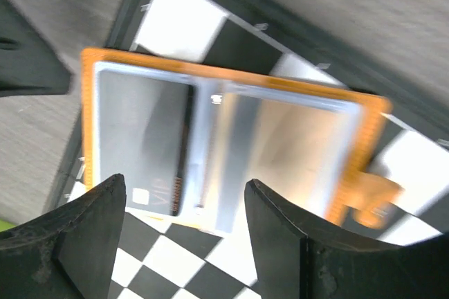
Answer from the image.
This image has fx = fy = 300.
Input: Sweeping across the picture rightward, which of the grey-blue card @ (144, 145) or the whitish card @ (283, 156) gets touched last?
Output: The whitish card.
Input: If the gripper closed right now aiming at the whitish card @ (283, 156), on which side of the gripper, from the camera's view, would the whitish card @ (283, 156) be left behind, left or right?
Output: Right.
